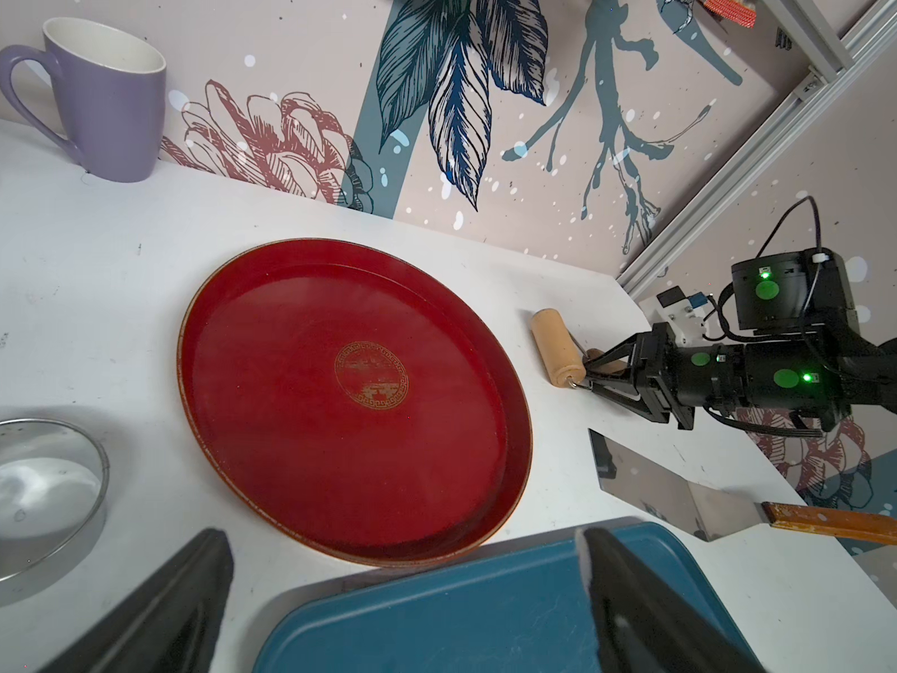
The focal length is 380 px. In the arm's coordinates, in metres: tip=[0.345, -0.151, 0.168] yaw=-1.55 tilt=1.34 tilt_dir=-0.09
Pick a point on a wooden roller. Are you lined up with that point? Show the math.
Wooden roller: at (562, 358)
Where the gripper would land if it went straight down: (282, 663)
Gap right in the image ≈ 0.253 m
Gap up in the image ≈ 0.271 m
Image right, in the arm's axes = (cos(yaw), sin(yaw)) = (cos(-1.55), sin(-1.55)) = (0.021, -1.000)
Image up, in the arm's axes = (-sin(yaw), cos(yaw)) = (1.000, 0.021)
Move = gap right · image right + gap up · image up = 0.253 · (0.021, -1.000) + 0.271 · (1.000, 0.021) = (0.276, -0.247) m
Goal = tip + move = (0.345, -0.151) + (0.276, -0.247) = (0.621, -0.398) m
Distance to move = √(0.276² + (-0.247)²) = 0.370 m
Lined up (within 0.02 m)? 0.370 ≥ 0.02, so no
